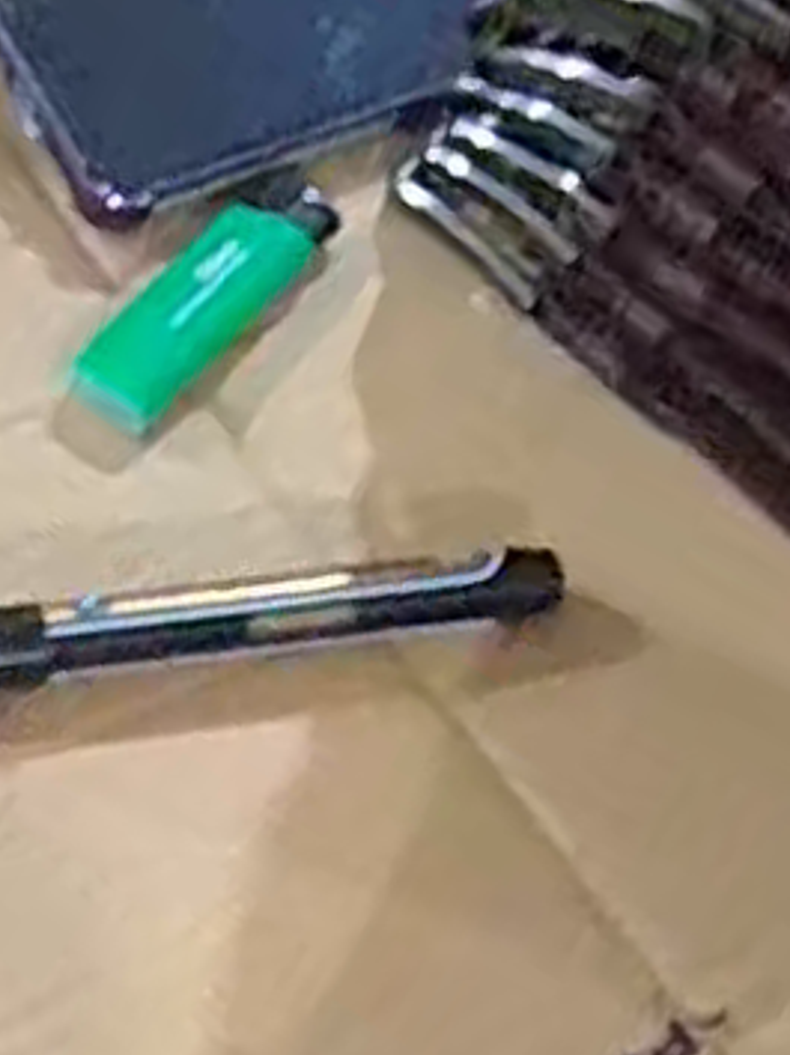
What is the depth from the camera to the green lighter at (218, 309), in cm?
43.7
